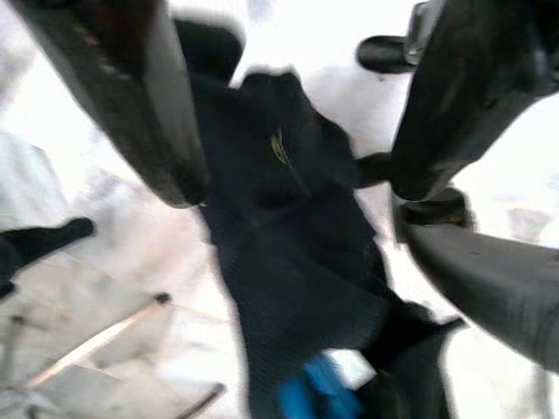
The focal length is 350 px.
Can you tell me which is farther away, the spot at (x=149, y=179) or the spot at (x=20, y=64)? The spot at (x=20, y=64).
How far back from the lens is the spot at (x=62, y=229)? Approx. 75.9 cm.
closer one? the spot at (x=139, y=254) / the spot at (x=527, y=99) The spot at (x=527, y=99).
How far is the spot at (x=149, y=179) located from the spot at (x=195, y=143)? Approx. 1.3 cm.
